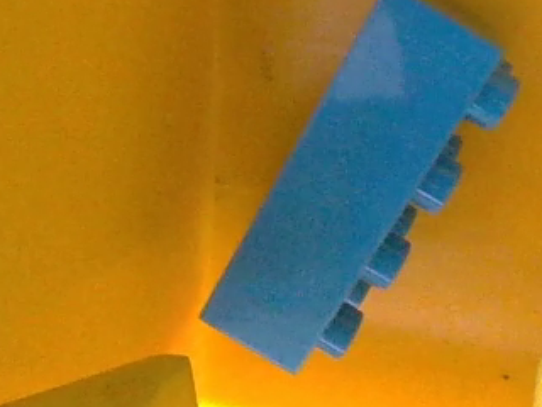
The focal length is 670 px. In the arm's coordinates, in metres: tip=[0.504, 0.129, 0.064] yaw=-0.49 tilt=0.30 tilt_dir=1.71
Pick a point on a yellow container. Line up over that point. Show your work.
Yellow container: at (27, 68)
Where the gripper would land: (400, 265)
Offset right in the image ≈ -0.038 m
Offset up in the image ≈ 0.046 m
Image right, in the arm's axes = (cos(yaw), sin(yaw)) = (cos(-0.49), sin(-0.49)) = (0.882, -0.471)
Image up, in the arm's axes = (-sin(yaw), cos(yaw)) = (0.471, 0.882)
Move = offset right × image right + offset up × image up = -0.038 × (0.882, -0.471) + 0.046 × (0.471, 0.882) = (-0.012, 0.058) m
New position = tip + move = (0.504, 0.129) + (-0.012, 0.058) = (0.492, 0.187) m
Length of the move = √((-0.012)² + 0.058²) = 0.059 m
Lined up before the move (within 0.02 m)? 0.059 ≥ 0.02, so no
